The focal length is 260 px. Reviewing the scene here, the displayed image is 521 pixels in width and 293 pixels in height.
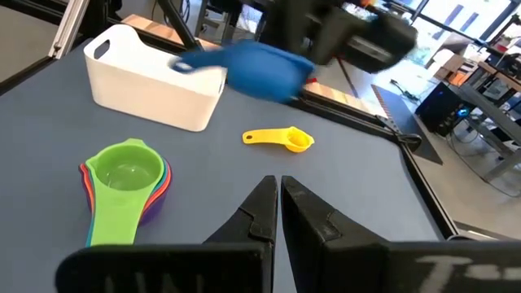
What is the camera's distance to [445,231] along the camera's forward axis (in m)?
0.468

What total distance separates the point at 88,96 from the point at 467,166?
3.546 meters

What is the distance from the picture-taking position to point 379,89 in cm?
368.3

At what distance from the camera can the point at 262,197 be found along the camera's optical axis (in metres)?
0.083

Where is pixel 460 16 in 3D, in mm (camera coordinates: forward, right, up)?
(3831, 2936, 1888)

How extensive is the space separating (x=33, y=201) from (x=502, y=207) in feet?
11.085

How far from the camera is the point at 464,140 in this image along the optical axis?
320.2cm

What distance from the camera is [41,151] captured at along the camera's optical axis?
12.28 inches

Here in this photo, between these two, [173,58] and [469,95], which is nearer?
[173,58]

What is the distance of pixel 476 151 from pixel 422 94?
115.0cm

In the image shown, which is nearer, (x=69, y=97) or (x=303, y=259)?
(x=303, y=259)

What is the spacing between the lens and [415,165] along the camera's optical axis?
0.593 metres

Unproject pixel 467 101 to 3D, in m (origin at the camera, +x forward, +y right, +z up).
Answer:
(3.048, 2.421, 0.513)

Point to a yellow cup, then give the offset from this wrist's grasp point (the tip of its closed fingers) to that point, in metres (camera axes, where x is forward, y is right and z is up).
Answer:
(281, 139), offset (0.365, 0.030, 0.031)

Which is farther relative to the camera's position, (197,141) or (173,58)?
(173,58)

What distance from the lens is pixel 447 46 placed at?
13.083 ft

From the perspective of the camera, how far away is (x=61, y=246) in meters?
0.249

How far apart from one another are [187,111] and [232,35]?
2.367m
